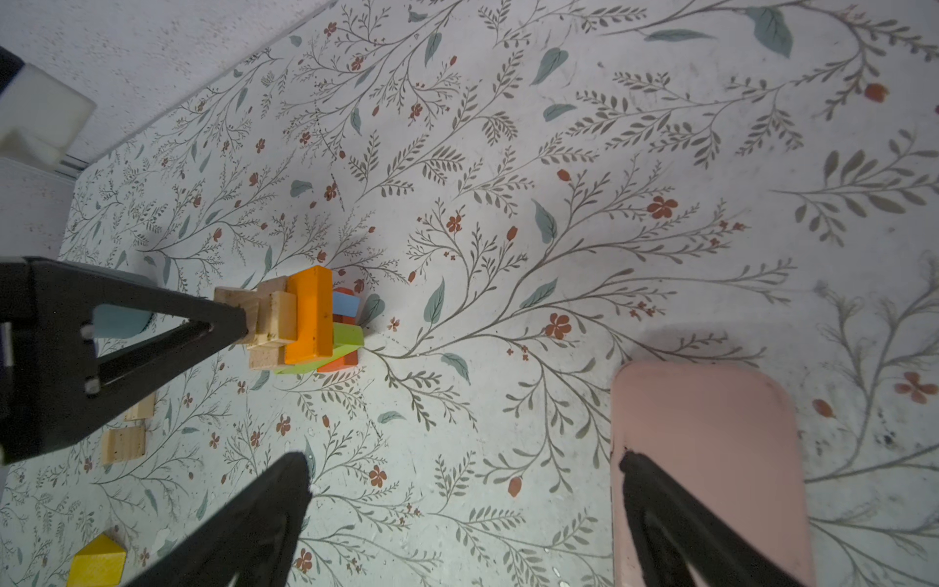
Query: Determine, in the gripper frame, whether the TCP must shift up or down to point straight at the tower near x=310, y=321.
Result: Down.
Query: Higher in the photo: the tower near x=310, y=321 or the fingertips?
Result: The tower near x=310, y=321.
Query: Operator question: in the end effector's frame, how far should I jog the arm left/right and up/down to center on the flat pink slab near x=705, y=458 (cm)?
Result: Right: 10.4 cm, down: 3.7 cm.
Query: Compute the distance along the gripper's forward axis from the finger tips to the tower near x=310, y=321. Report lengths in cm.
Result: 11.9 cm.
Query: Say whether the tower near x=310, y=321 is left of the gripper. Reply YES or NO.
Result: YES.
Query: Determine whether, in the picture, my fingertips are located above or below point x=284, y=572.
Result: Above.
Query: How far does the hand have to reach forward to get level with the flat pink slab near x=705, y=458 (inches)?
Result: 1.2 in.
